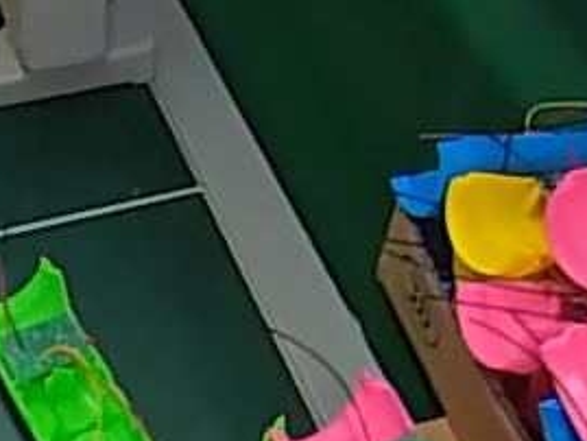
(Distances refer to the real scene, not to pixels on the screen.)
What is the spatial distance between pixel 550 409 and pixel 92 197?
0.287 metres

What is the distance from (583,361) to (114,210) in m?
0.293

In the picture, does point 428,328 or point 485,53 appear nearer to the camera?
point 428,328

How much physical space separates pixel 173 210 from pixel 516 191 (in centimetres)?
20.5

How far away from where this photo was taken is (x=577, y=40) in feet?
2.873

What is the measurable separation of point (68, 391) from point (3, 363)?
0.113ft

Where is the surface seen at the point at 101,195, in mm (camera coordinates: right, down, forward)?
(-101, -13, 646)

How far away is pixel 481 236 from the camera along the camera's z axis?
1.722ft

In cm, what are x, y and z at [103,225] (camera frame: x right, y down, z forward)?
(-10.1, 0.3, 65.3)

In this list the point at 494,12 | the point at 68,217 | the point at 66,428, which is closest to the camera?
the point at 66,428

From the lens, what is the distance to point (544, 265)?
0.484 m

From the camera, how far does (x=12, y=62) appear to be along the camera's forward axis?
2.231ft

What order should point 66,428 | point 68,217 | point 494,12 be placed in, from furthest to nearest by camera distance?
point 494,12 → point 68,217 → point 66,428

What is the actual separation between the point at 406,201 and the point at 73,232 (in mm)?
199

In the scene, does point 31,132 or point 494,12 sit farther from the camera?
point 494,12

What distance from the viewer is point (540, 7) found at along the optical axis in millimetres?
869

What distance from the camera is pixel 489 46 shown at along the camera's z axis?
0.947 metres

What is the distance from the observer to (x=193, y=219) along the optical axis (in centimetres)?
66.2

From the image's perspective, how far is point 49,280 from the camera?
58.9 centimetres

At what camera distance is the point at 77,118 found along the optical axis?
705 mm

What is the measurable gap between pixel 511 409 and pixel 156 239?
24.9cm

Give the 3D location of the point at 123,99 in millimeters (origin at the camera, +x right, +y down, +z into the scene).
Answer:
(-98, -70, 707)
